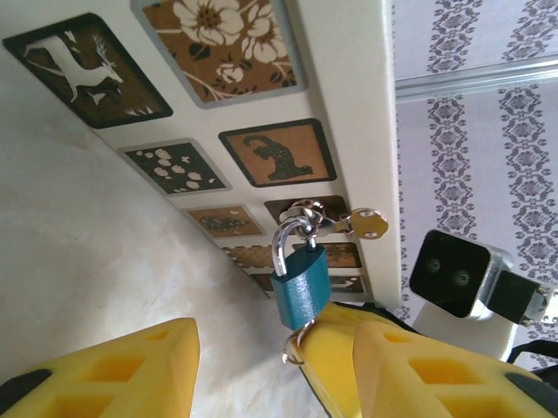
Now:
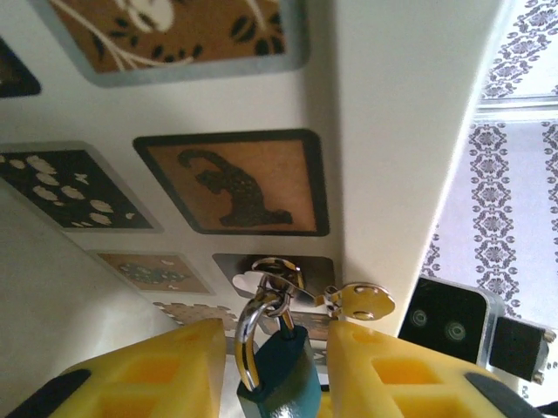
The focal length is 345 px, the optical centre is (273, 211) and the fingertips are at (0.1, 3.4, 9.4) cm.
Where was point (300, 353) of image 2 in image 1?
[318, 258]
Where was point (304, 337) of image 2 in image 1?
[322, 250]
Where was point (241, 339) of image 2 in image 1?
[276, 243]
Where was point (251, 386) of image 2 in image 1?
[280, 272]
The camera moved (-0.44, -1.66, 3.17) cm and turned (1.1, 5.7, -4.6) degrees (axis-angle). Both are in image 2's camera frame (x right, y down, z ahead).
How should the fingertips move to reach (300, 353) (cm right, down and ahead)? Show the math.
Match in image 1: (318, 258)
Lens distortion: small
Corrected for the turn = (318, 258) rotated by (-1.1, -5.7, 4.6) degrees = (279, 266)
Parallax in y = 266 - 353 = -87 px
Pixels from centre = 266 - 211 = 55 px
Depth = (focal length · move down - pixels from centre · move ahead) / parallax = (345 · (-1.66) - 55 · 3.17) / (-87) = (-572.7 - 174.35) / (-87) = -747.05 / (-87) = 8.6 cm
Right of the camera = (x - centre x) · depth / focal length = (300 - 273) · 8.6 / 345 = 0.7 cm
Down from the camera = (y - centre y) · depth / focal length = (353 - 211) · 8.6 / 345 = 3.5 cm
From the fingertips = (right, down, depth) - fingertips = (0.7, 3.5, 8.6) - (0.1, 3.4, 9.4) = (0.6, 0.1, -0.8) cm
Between the fingers? yes
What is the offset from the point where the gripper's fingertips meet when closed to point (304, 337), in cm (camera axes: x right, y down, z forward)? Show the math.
Match in image 1: (322, 250)
Lens distortion: small
Corrected for the turn = (322, 250) rotated by (-1.1, -5.7, 4.6) degrees = (284, 259)
Parallax in y = 259 - 337 = -78 px
Pixels from centre = 259 - 211 = 48 px
Depth = (focal length · move down - pixels from centre · move ahead) / parallax = (345 · (-1.66) - 48 · 3.17) / (-78) = (-572.7 - 152.16) / (-78) = -724.86 / (-78) = 9.3 cm
Right of the camera = (x - centre x) · depth / focal length = (304 - 273) · 9.3 / 345 = 0.8 cm
Down from the camera = (y - centre y) · depth / focal length = (337 - 211) · 9.3 / 345 = 3.4 cm
From the fingertips = (right, down, depth) - fingertips = (0.8, 3.4, 9.3) - (0.1, 3.4, 9.4) = (0.7, 0.0, -0.1) cm
Between the fingers? yes
